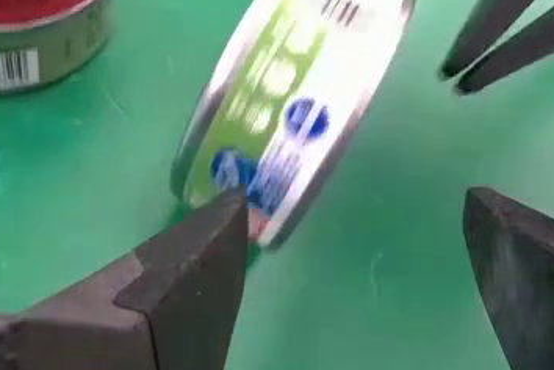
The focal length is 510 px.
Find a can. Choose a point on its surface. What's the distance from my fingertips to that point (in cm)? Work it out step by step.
Where the fingertips would meet: pixel (359, 208), depth ≈ 11.0 cm
Can: pixel (313, 43), depth ≈ 11.9 cm
Forward = object depth − fingertip depth = 11.9 − 11.0 = 0.9 cm
Right of the fingertips ≈ -1.0 cm
Down from the fingertips ≈ -3.7 cm
Straight-line distance = √(forward² + right² + down²) = √(0.9² + (-1.0)² + (-3.7)²) = 3.9 cm
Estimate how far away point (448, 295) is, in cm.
18.2
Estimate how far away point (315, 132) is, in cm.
11.7
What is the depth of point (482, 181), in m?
0.221
